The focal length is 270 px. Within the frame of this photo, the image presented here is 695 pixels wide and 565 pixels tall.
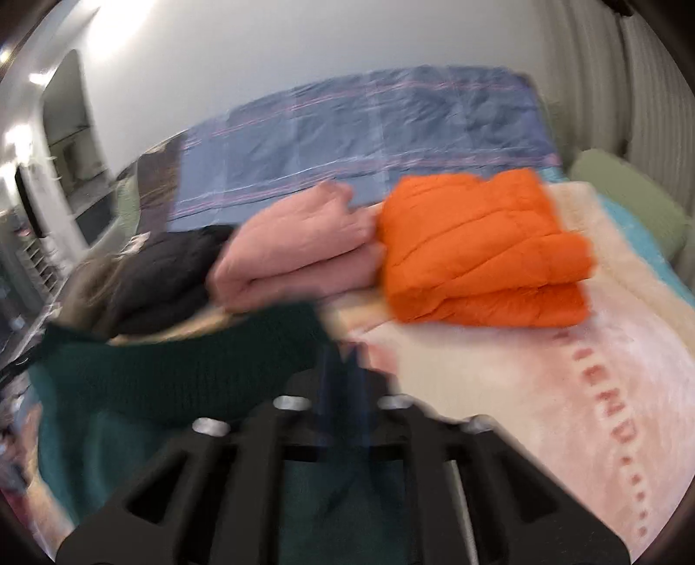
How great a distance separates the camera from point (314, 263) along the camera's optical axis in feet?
1.029

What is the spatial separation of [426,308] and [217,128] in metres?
1.131

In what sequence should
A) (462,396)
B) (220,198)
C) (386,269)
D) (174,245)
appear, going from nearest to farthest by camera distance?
(462,396), (386,269), (174,245), (220,198)

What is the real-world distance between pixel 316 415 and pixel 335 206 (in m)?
0.259

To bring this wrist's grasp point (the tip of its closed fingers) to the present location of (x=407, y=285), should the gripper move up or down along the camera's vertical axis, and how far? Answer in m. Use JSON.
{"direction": "up", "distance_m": 0.033}

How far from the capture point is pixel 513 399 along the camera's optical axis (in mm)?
164

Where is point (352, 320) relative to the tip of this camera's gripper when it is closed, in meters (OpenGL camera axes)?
(0.006, -0.005, -0.150)

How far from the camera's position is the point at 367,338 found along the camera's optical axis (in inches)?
10.18

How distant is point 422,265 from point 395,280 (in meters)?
0.032

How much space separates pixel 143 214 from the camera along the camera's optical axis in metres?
1.051

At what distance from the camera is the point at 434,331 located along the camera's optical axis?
0.244 meters

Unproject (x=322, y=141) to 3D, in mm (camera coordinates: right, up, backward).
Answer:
(-84, 496, -844)

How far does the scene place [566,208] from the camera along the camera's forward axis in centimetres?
42.1

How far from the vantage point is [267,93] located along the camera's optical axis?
93.1 cm

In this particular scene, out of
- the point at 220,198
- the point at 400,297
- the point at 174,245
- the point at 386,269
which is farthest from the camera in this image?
the point at 220,198

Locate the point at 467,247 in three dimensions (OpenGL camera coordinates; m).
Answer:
(0.107, 0.030, -0.217)

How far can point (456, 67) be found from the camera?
27.87 inches

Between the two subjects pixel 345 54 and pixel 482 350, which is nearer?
pixel 482 350

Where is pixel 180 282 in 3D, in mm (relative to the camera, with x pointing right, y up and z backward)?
(-239, -1, -332)

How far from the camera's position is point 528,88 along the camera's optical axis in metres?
0.650

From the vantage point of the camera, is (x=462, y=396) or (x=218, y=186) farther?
(x=218, y=186)

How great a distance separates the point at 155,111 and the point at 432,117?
55.73 inches

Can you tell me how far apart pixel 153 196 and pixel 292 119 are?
2.637 ft

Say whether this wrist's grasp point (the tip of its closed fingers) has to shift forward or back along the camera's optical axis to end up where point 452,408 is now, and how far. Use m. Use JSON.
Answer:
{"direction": "forward", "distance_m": 0.050}

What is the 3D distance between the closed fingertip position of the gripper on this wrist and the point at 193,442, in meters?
0.086

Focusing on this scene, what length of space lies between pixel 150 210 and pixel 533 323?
1481 millimetres

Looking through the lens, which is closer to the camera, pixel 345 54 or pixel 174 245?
pixel 174 245
